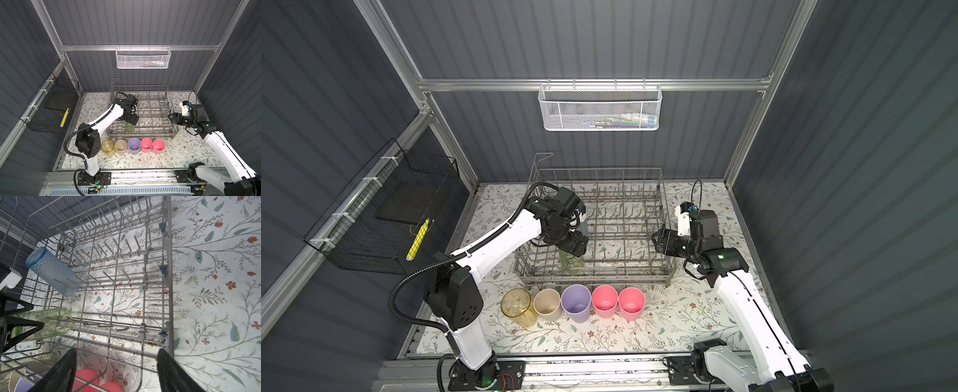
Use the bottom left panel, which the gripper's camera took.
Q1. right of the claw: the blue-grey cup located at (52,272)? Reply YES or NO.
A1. NO

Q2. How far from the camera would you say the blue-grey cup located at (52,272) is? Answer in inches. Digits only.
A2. 11.9

